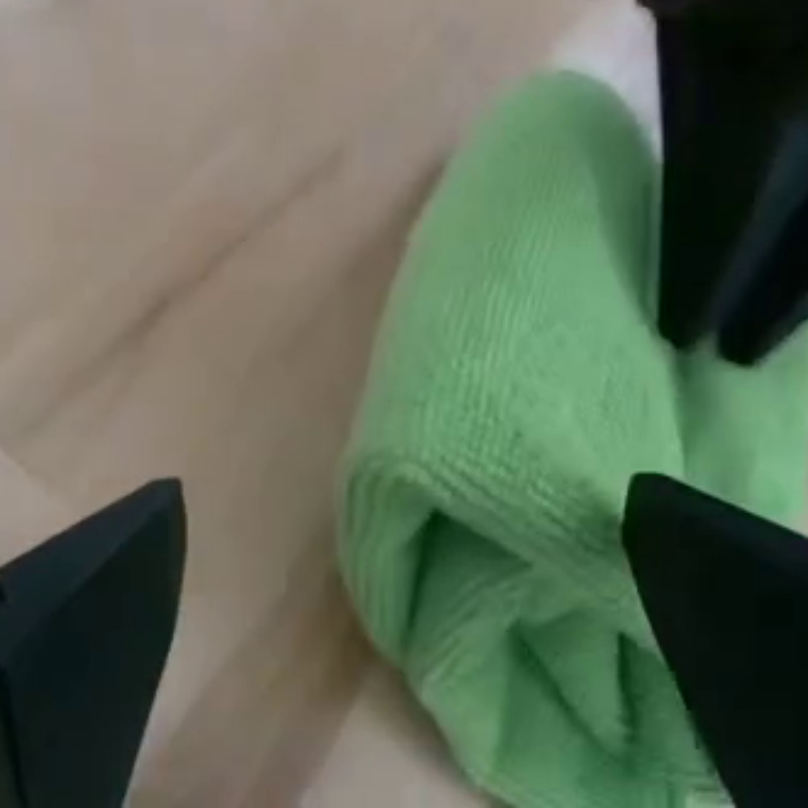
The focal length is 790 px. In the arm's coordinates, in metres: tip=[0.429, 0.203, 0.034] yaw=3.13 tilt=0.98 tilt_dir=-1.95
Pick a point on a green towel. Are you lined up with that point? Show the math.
Green towel: pixel (533, 401)
Spot straight below the gripper: (383, 518)
Error right in the picture ~ 0.019 m
Error up in the picture ~ 0.017 m
Picture right, in the arm's axes = (cos(yaw), sin(yaw)) = (cos(3.13), sin(3.13)) = (-1.000, 0.012)
Picture up, in the arm's axes = (-sin(yaw), cos(yaw)) = (-0.012, -1.000)
Move = error right * picture right + error up * picture up = 0.019 * (-1.000, 0.012) + 0.017 * (-0.012, -1.000) = (-0.019, -0.017) m
Goal = tip + move = (0.429, 0.203) + (-0.019, -0.017) = (0.410, 0.186) m
Length of the move = sqrt((-0.019)**2 + (-0.017)**2) = 0.025 m
Lined up (within 0.02 m)? 0.025 >= 0.02, so no
